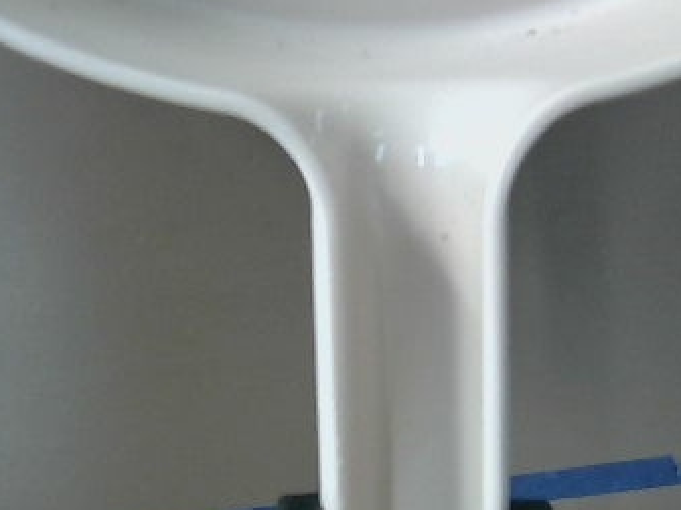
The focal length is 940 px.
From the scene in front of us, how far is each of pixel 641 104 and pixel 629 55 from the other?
0.068 meters

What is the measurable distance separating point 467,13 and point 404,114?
0.048m

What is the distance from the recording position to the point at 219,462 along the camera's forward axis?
0.814ft

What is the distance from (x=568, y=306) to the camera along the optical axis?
243mm

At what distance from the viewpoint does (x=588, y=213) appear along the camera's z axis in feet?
0.780

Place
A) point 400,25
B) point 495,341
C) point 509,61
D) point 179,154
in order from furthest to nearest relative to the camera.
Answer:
point 179,154, point 400,25, point 509,61, point 495,341

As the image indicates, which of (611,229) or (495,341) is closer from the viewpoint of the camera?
(495,341)

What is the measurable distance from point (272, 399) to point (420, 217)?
10.6cm

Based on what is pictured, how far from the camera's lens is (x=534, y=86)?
0.157 m

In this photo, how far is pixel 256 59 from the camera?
0.174m

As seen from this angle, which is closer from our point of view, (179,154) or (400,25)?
(400,25)

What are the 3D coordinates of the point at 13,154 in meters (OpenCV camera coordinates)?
(-0.078, -0.024, 0.228)

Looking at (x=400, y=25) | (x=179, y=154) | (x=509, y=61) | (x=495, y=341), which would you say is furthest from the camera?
(x=179, y=154)

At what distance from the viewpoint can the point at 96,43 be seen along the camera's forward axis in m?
0.164

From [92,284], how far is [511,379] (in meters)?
0.111

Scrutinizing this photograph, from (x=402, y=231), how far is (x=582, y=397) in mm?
118

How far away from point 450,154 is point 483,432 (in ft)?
0.148

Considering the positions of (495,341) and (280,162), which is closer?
(495,341)

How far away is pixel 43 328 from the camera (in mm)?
238

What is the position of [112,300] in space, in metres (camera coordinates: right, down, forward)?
(-0.058, 0.012, 0.237)

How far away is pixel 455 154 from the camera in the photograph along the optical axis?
0.154m

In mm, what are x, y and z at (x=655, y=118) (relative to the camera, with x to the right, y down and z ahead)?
(77, -33, 233)

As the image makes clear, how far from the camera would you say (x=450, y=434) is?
0.150 meters
